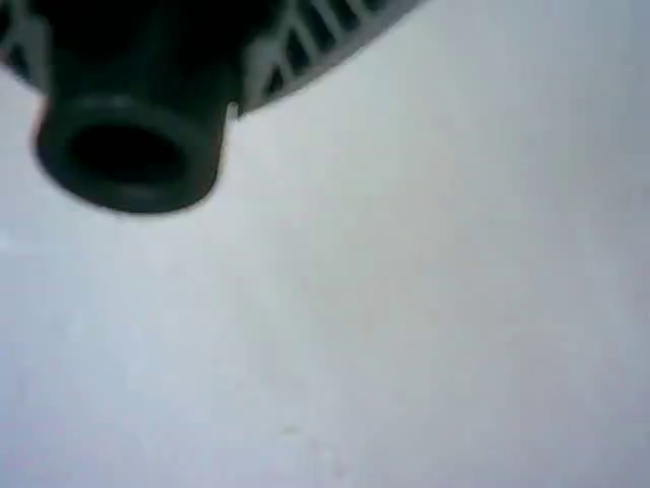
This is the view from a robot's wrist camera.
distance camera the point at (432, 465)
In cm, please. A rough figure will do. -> It's 24cm away.
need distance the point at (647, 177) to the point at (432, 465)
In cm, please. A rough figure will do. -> About 17cm.
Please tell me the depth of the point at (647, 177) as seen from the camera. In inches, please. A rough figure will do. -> About 8in.
